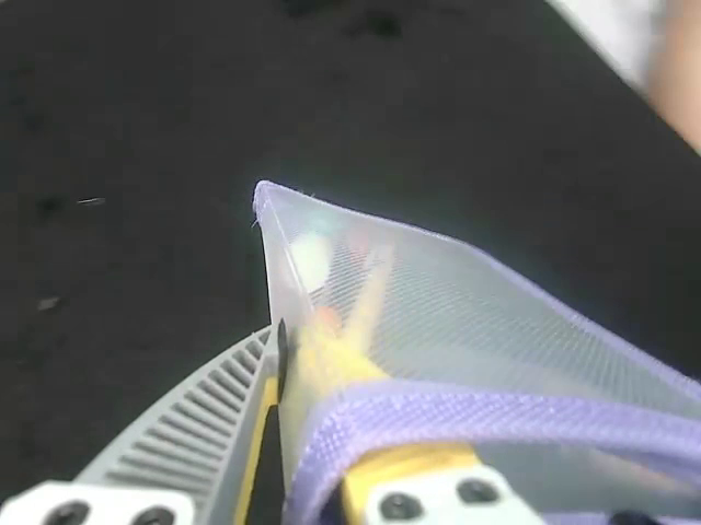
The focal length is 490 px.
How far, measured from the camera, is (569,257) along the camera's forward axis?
1.110ft

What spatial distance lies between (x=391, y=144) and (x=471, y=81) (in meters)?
0.080

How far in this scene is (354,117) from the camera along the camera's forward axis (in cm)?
35.1

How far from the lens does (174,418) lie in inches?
3.62

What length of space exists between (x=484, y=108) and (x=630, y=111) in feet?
0.362

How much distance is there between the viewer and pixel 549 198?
347 millimetres

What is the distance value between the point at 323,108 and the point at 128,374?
216 mm

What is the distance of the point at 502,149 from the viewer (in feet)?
1.157

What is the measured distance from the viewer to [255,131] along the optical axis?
0.340 meters

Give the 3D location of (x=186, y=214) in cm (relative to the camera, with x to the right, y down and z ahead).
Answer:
(-10.6, -3.1, 32.2)

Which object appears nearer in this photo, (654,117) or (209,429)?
(209,429)

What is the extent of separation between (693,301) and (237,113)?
1.111ft

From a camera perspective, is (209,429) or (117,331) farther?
(117,331)

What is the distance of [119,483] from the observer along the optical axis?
78 millimetres

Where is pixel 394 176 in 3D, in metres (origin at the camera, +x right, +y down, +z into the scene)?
(0.031, -0.059, 0.341)

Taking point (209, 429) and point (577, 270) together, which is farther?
point (577, 270)

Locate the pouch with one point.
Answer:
(460, 329)

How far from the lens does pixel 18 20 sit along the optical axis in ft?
1.123
